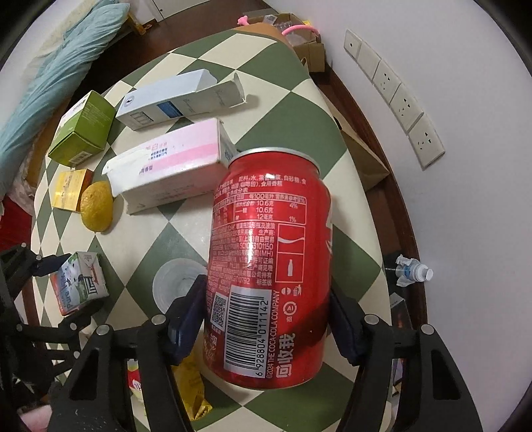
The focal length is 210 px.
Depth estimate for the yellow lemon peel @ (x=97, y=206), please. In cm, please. The depth is 14.4 cm.
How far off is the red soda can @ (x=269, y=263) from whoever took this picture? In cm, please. 8.0 cm from the camera.
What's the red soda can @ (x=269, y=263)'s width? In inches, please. Just about 2.3 in.
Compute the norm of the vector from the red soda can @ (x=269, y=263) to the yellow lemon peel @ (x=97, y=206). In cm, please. It's about 17.4 cm.
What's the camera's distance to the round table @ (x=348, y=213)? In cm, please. Close to 13.8 cm.
